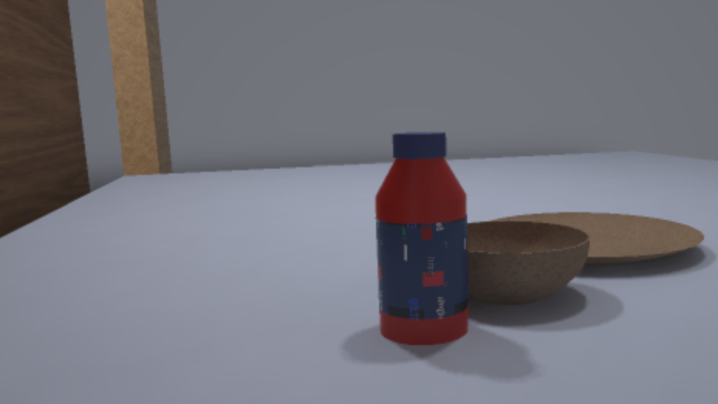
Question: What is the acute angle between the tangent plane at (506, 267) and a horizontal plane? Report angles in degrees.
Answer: 81

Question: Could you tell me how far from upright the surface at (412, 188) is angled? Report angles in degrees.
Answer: 30

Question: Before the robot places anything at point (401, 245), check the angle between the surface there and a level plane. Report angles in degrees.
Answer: 90

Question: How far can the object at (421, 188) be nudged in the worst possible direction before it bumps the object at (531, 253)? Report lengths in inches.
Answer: 0.3

